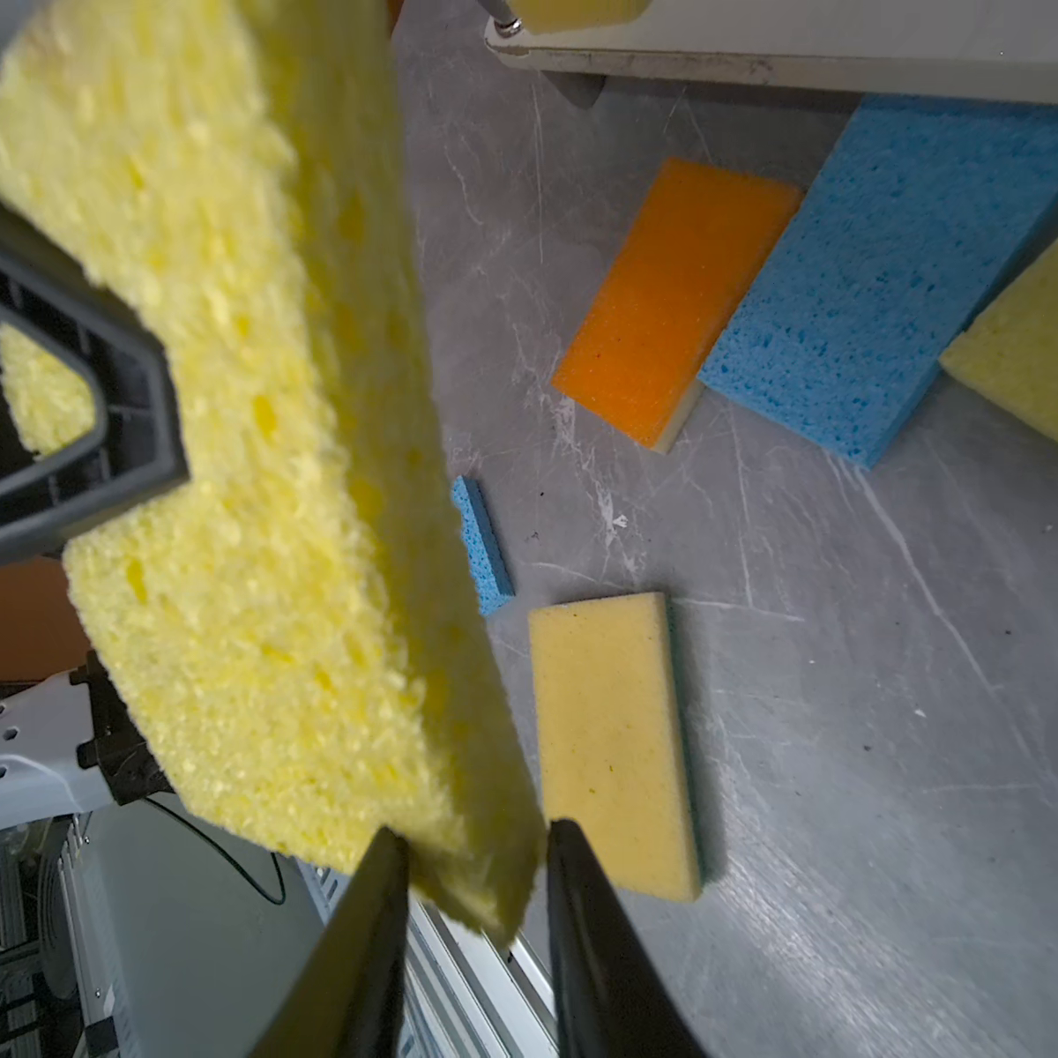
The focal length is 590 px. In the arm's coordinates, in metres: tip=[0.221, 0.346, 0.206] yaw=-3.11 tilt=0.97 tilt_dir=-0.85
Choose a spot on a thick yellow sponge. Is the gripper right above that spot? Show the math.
Thick yellow sponge: pixel (188, 134)
Going straight down, the gripper lands at: (470, 850)
Offset right in the picture ≈ 0.022 m (measured parallel to the ground, though from here the point appears left of the landing spot)
Offset up in the picture ≈ 0.070 m
Picture right, in the arm's axes = (cos(yaw), sin(yaw)) = (cos(-3.11), sin(-3.11)) = (-1.000, -0.032)
Picture up, in the arm's axes = (-sin(yaw), cos(yaw)) = (0.032, -1.000)
Move = offset right × picture right + offset up × picture up = 0.022 × (-1.000, -0.032) + 0.070 × (0.032, -1.000) = (-0.020, -0.071) m
Target = tip + move = (0.221, 0.346) + (-0.020, -0.071) = (0.201, 0.275) m
Length of the move = √((-0.020)² + (-0.071)²) = 0.074 m
Lined up (within 0.02 m)? 0.074 ≥ 0.02, so no
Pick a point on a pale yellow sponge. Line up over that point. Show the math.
Pale yellow sponge: pixel (611, 747)
Going straight down, the gripper lands at: (470, 850)
Offset right in the picture ≈ -0.072 m (measured parallel to the ground, though from here the point appears right of the landing spot)
Offset up in the picture ≈ -0.010 m (measured parallel to the ground, though from here the point appears above the landing spot)
Picture right, in the arm's axes = (cos(yaw), sin(yaw)) = (cos(-3.11), sin(-3.11)) = (-1.000, -0.032)
Picture up, in the arm's axes = (-sin(yaw), cos(yaw)) = (0.032, -1.000)
Move = offset right × picture right + offset up × picture up = -0.072 × (-1.000, -0.032) + (-0.010) × (0.032, -1.000) = (0.072, 0.012) m
Target = tip + move = (0.221, 0.346) + (0.072, 0.012) = (0.293, 0.358) m
Length of the move = √(0.072² + 0.012²) = 0.073 m
Lined up before moving (within 0.02 m)? 0.073 ≥ 0.02, so no
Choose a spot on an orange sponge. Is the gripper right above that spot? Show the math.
Orange sponge: pixel (711, 222)
Going straight down, the gripper lands at: (470, 850)
Offset right in the picture ≈ -0.006 m (measured parallel to the ground, though from here the point appears right of the landing spot)
Offset up in the picture ≈ 0.203 m
Picture right, in the arm's axes = (cos(yaw), sin(yaw)) = (cos(-3.11), sin(-3.11)) = (-1.000, -0.032)
Picture up, in the arm's axes = (-sin(yaw), cos(yaw)) = (0.032, -1.000)
Move = offset right × picture right + offset up × picture up = -0.006 × (-1.000, -0.032) + 0.203 × (0.032, -1.000) = (0.012, -0.203) m
Target = tip + move = (0.221, 0.346) + (0.012, -0.203) = (0.233, 0.143) m
Length of the move = √(0.012² + (-0.203)²) = 0.203 m
Lined up (within 0.02 m)? 0.203 ≥ 0.02, so no
